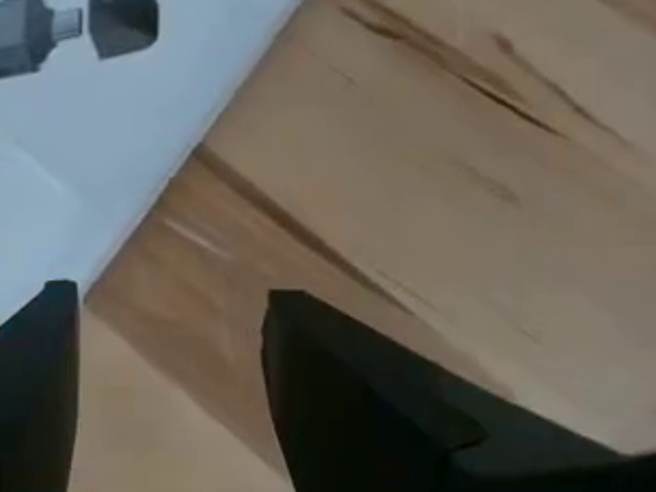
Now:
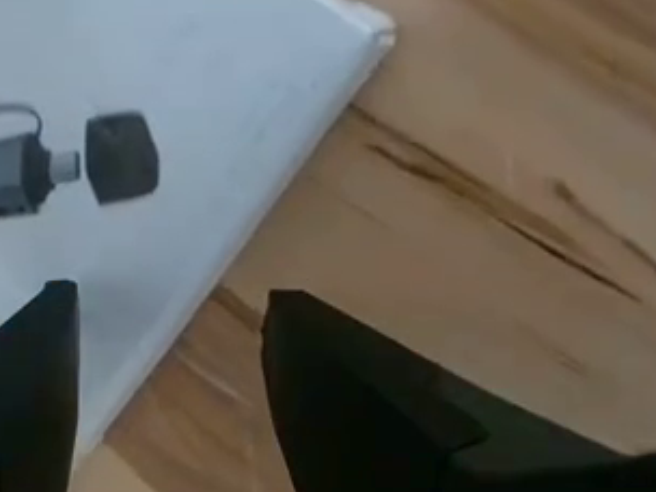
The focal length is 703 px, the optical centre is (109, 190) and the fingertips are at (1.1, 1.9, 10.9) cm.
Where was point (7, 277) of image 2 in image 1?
[0, 143]
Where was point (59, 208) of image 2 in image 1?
[59, 65]
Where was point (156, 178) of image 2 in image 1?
[156, 31]
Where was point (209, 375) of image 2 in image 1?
[187, 230]
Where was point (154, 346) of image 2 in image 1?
[135, 208]
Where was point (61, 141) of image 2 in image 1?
out of view
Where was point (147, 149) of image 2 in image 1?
[149, 4]
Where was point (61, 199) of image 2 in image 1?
[62, 56]
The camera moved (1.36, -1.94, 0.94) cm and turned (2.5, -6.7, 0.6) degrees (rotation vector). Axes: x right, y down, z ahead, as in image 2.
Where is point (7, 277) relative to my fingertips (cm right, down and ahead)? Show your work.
Same point in image 1: (0, 143)
Lens distortion: small
Corrected for the turn = (0, 143) rotated by (-2.5, 6.7, -0.6) degrees = (83, 175)
Shift in y = 175 − 277 = -102 px
Pixels from centre = 175 − 190 = -15 px
Depth = (focal length × move down − pixels from centre × move ahead) / shift = (703 × (-1.94) − (-15) × 0.94) / (-102) = (-1363.82 − (-14.1)) / (-102) = -1349.72 / (-102) = 13.2 cm
Right of the camera = (x − centre x) × depth / focal length = (7 − 109) × 13.2 / 703 = -1.9 cm
Down from the camera = (y − centre y) × depth / focal length = (277 − 190) × 13.2 / 703 = 1.6 cm
Offset = (right, down, depth) − fingertips = (-1.9, 1.6, 13.2) − (1.1, 1.9, 10.9) = (-3.0, -0.3, 2.3) cm
Would the fingertips close on that exact spot? no
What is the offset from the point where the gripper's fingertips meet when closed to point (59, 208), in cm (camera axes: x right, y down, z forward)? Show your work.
Same point in image 1: (59, 65)
Lens distortion: small
Corrected for the turn = (59, 65) rotated by (-2.5, 6.7, -0.6) degrees = (140, 97)
Shift in y = 97 − 208 = -111 px
Pixels from centre = 97 − 190 = -93 px
Depth = (focal length × move down − pixels from centre × move ahead) / shift = (703 × (-1.94) − (-93) × 0.94) / (-111) = (-1363.82 − (-87.42)) / (-111) = -1276.4 / (-111) = 11.5 cm
Right of the camera = (x − centre x) × depth / focal length = (59 − 109) × 11.5 / 703 = -0.8 cm
Down from the camera = (y − centre y) × depth / focal length = (208 − 190) × 11.5 / 703 = 0.3 cm
Offset = (right, down, depth) − fingertips = (-0.8, 0.3, 11.5) − (1.1, 1.9, 10.9) = (-1.9, -1.6, 0.6) cm
Would the fingertips close on that exact spot? maybe
